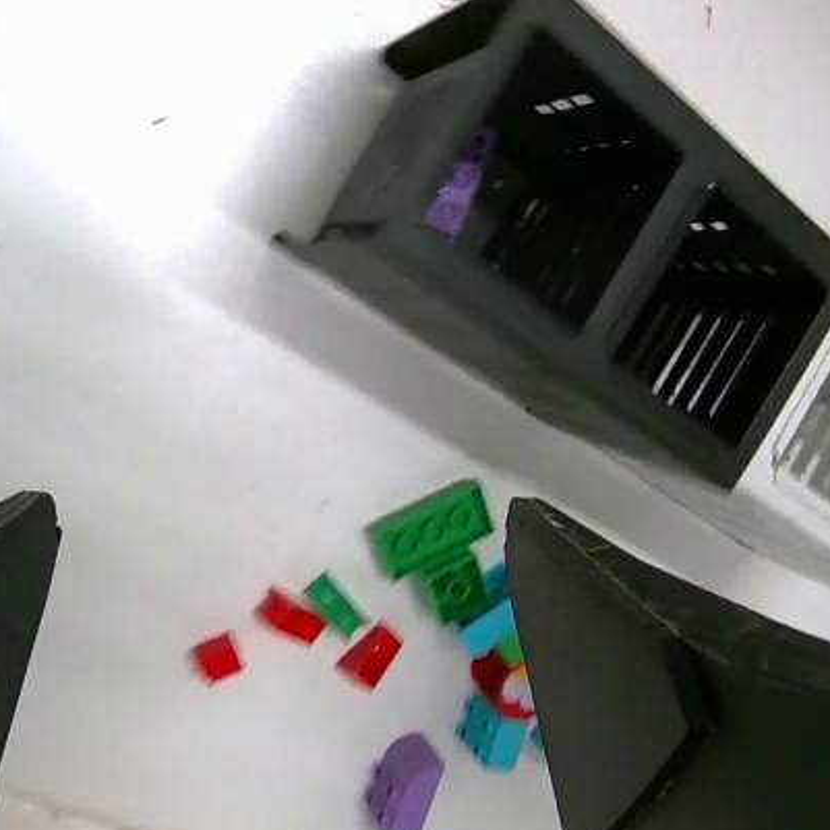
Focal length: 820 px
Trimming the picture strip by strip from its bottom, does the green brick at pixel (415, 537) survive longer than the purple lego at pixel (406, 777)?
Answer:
Yes
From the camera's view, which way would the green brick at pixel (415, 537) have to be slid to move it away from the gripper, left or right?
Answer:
Right
